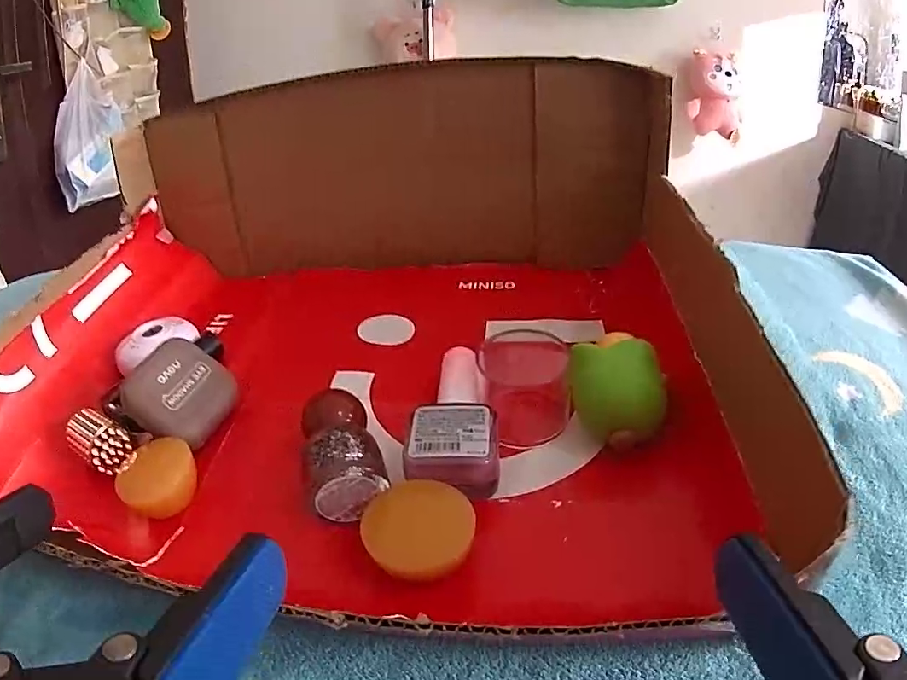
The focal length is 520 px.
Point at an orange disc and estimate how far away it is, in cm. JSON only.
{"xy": [419, 530], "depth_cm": 16.2}
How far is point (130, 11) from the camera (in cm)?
70.9
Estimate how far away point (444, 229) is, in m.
0.33
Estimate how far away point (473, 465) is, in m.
0.18
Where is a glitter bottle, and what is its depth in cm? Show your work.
Pixel: (340, 457)
Endpoints: (302, 465), (377, 446)
Apparent span = √((377 − 302)² + (465 − 446)²) = 77 px
Physical span ≈ 2.8 cm
Depth = focal length × physical span ÷ apparent span = 520 × 2.8 ÷ 77 = 18.9 cm
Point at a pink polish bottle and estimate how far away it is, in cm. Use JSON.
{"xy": [456, 436], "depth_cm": 19.2}
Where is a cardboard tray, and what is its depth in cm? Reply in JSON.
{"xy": [746, 393], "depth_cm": 16.4}
